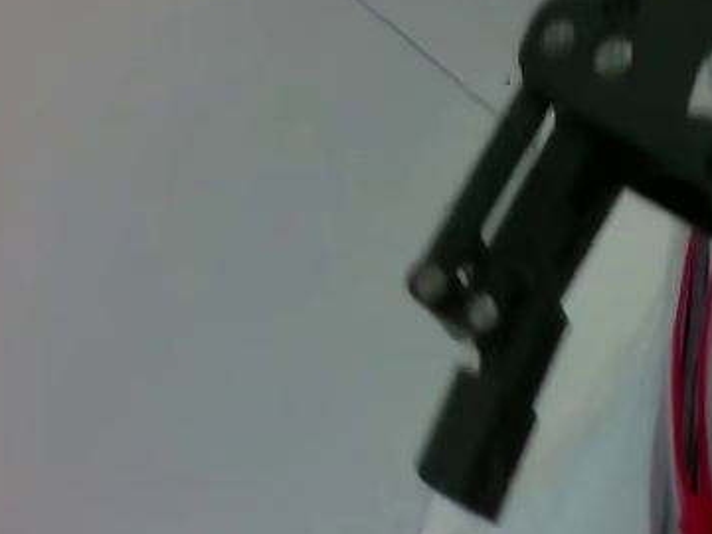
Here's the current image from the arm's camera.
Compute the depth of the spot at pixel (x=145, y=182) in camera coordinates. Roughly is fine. The spot at pixel (x=145, y=182) sits about 56 centimeters away.
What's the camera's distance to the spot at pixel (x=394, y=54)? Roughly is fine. Somewhere near 66 centimeters.
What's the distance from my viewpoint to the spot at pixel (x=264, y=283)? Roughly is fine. Somewhere near 57 centimeters.
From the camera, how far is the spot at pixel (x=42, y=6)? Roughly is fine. Its depth is about 56 centimeters.
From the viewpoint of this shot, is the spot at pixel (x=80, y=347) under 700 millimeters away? Yep.
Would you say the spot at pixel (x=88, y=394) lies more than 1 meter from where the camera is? Nope.
